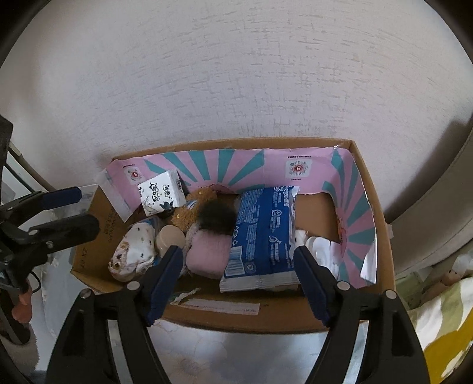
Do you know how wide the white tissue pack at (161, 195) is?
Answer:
42 mm
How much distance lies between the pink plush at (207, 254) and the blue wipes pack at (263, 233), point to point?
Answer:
62 mm
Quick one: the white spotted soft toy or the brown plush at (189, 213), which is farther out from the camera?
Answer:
The brown plush
